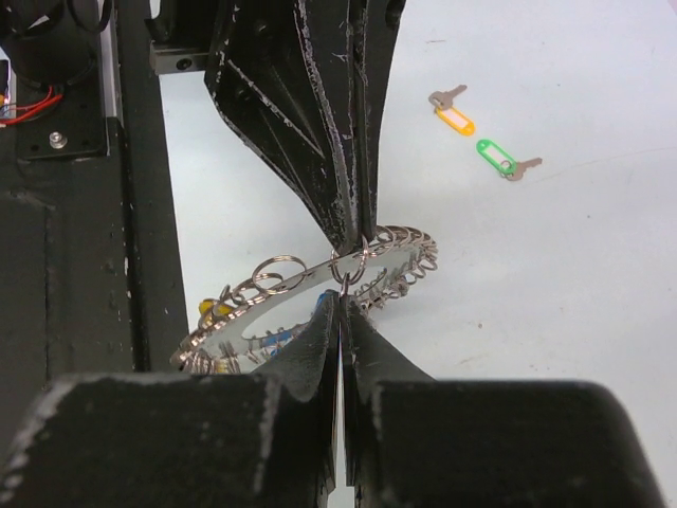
> what's the real distance point (543, 475) to point (233, 47)
15.1 centimetres
> For this image, determine the depth of point (8, 384).
29.8 centimetres
> What is the depth value of point (543, 475)?
3.0 centimetres
> For this image, determine the depth of point (175, 253).
35.8 centimetres
> From point (8, 384), how far is point (309, 64)?
32.9 centimetres
